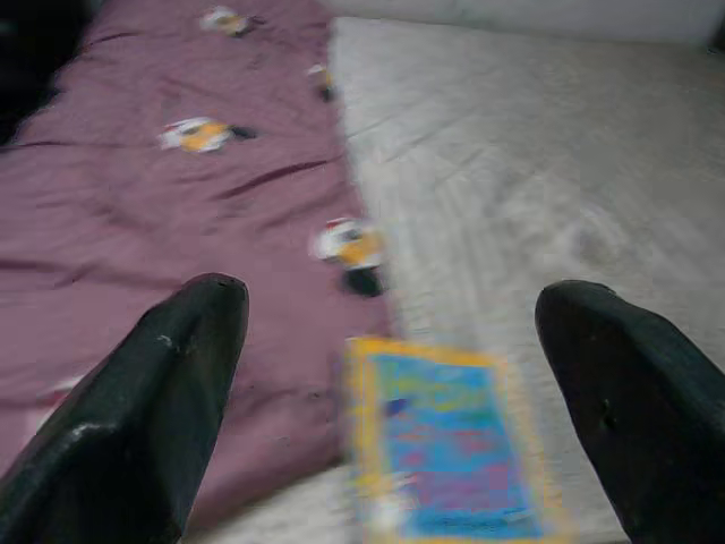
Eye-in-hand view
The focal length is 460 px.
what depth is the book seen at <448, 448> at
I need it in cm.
approx. 37.4 centimeters
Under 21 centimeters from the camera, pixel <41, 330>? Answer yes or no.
no
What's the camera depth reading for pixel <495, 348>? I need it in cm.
approx. 48.7 centimeters
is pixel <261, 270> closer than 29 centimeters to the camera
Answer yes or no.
no
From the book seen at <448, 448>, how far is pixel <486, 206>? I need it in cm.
approx. 40.0 centimeters
